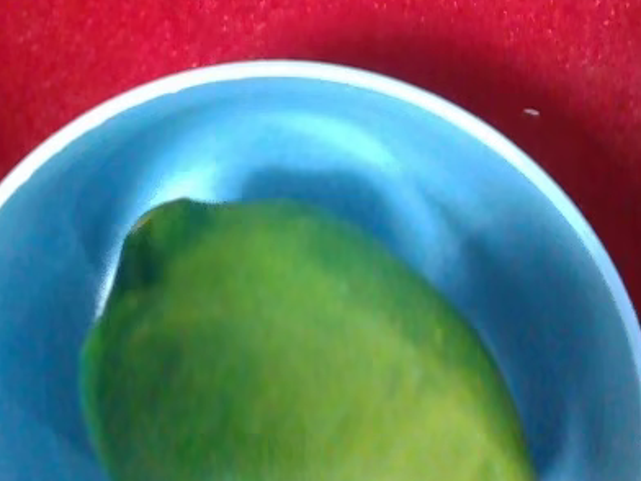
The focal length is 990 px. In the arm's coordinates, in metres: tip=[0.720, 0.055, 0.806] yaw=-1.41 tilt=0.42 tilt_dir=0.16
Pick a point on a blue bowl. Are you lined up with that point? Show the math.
Blue bowl: at (363, 146)
Where the gripper would land: (300, 306)
Error right in the image ≈ 0.014 m
Error up in the image ≈ 0.021 m
Image right, in the arm's axes = (cos(yaw), sin(yaw)) = (cos(-1.41), sin(-1.41)) = (0.160, -0.987)
Image up, in the arm's axes = (-sin(yaw), cos(yaw)) = (0.987, 0.160)
Move = error right × image right + error up × image up = 0.014 × (0.160, -0.987) + 0.021 × (0.987, 0.160) = (0.023, -0.010) m
New position = tip + move = (0.720, 0.055) + (0.023, -0.010) = (0.743, 0.045) m
Length of the move = √(0.023² + (-0.010)²) = 0.025 m
Lined up (within 0.02 m)? 0.025 ≥ 0.02, so no
